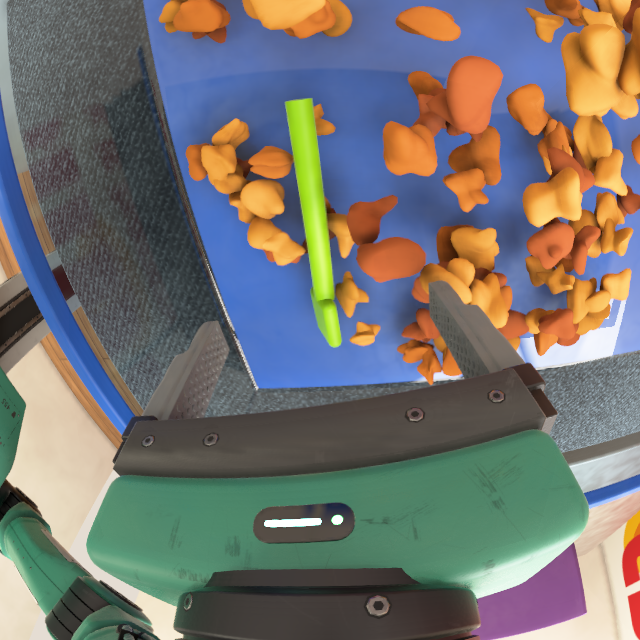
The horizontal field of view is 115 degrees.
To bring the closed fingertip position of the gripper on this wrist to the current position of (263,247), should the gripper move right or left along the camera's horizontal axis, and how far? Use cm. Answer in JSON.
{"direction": "left", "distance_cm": 4.4}

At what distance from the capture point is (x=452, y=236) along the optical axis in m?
0.190

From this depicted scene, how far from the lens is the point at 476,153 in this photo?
16.2cm

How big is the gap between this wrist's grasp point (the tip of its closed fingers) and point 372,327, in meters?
0.107

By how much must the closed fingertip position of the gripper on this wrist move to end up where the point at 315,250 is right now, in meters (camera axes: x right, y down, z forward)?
(-0.005, -0.047, 0.054)

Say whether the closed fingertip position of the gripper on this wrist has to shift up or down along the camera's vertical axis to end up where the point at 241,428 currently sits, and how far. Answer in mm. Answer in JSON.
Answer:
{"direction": "down", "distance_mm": 29}

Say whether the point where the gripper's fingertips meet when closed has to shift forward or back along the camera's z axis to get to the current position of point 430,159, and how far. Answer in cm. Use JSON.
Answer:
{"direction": "back", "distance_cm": 3.5}

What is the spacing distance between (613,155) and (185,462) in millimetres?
234

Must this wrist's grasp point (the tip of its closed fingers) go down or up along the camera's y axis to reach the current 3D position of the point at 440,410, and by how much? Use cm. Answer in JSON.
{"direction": "down", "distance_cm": 2.2}

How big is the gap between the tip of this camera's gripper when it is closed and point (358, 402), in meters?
0.091

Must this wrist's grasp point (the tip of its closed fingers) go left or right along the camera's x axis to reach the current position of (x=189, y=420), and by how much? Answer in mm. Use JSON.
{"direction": "left", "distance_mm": 38}

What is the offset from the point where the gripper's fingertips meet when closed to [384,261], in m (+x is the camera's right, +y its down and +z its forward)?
(0.030, -0.028, -0.009)

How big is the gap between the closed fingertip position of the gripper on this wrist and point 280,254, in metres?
0.088

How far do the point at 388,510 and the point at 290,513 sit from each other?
1.8 centimetres

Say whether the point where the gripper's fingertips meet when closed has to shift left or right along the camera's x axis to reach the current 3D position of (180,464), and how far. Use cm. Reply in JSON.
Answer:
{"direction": "left", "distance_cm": 3.6}

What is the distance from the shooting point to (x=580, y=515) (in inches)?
1.42

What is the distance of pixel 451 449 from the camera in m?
0.060

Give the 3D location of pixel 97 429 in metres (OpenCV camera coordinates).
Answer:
(-1.874, 0.922, 2.132)

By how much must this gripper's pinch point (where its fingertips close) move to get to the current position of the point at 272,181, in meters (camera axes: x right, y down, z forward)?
(-0.035, -0.097, 0.045)

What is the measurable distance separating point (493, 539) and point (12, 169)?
21.3 centimetres
